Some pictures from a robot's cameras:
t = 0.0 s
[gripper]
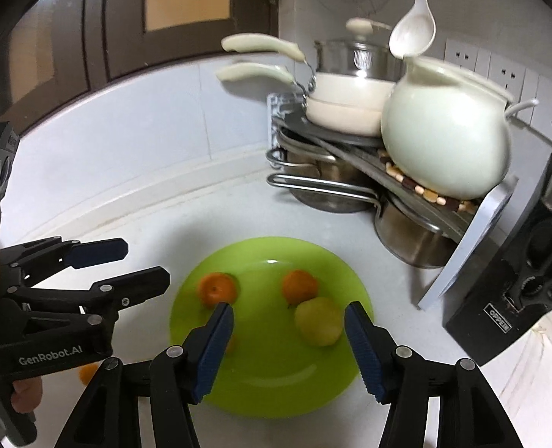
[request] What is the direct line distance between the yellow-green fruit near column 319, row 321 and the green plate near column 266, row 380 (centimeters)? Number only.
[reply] 7.8
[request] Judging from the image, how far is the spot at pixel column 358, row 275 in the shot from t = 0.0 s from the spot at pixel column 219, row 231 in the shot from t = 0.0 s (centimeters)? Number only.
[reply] 21.4
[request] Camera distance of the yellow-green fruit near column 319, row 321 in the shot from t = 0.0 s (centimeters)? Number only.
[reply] 19.2
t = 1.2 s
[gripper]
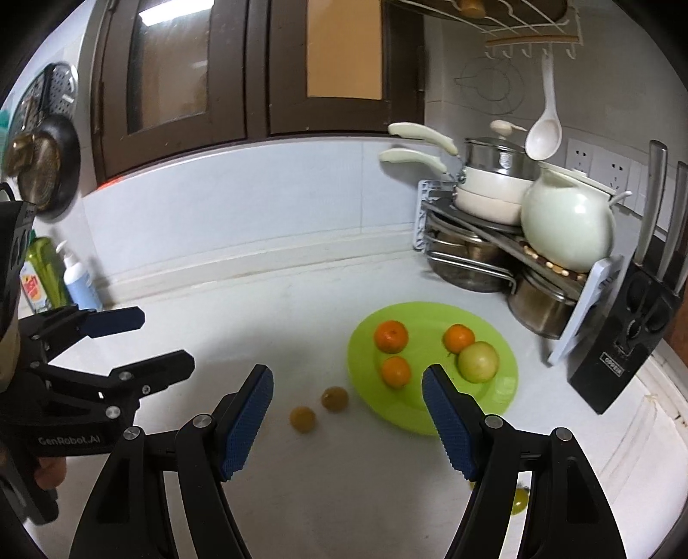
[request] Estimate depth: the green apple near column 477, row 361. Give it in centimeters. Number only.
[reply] 26.6
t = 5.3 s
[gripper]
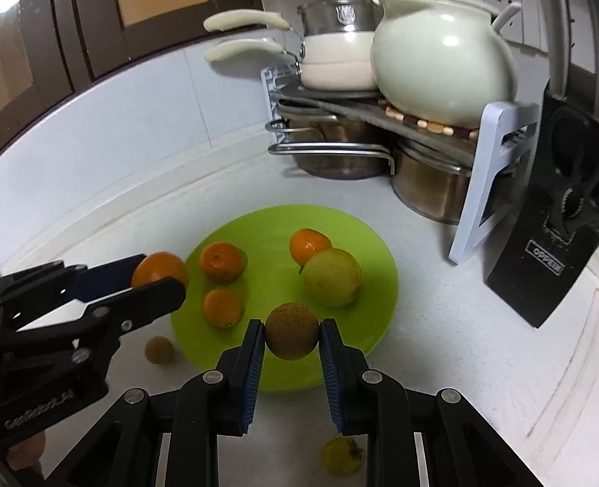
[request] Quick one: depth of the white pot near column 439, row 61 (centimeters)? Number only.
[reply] 15.4
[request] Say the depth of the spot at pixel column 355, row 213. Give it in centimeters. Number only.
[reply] 33.4
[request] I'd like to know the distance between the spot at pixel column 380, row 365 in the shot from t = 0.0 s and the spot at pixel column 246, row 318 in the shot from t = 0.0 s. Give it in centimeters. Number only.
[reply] 19.8
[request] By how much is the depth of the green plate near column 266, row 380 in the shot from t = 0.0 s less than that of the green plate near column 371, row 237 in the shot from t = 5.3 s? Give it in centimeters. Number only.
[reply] 8.4
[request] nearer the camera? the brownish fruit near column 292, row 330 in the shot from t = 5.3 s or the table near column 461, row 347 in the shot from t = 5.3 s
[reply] brownish fruit
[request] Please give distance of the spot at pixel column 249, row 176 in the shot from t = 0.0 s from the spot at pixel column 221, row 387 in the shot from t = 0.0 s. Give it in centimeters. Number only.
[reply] 39.6
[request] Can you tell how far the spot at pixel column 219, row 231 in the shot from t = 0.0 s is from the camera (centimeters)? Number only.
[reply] 35.7
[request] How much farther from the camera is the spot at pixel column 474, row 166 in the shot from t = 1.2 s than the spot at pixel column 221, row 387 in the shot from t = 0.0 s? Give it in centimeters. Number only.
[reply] 22.0
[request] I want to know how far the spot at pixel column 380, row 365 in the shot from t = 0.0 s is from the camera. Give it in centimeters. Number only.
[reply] 6.2
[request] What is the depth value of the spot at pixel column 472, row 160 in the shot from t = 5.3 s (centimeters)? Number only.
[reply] 17.3
